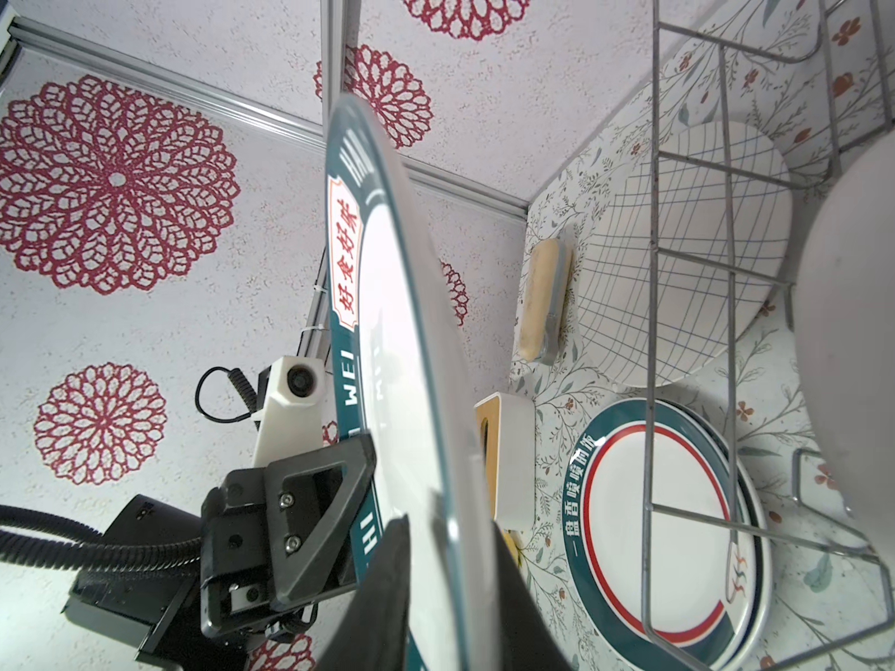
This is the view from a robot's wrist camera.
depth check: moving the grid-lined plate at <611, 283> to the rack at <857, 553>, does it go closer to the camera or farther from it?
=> closer
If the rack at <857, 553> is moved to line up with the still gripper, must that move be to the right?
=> No.
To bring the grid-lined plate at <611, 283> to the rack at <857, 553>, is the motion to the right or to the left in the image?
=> right
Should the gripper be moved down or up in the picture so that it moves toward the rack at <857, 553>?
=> down
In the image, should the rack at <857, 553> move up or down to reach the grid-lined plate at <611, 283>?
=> up
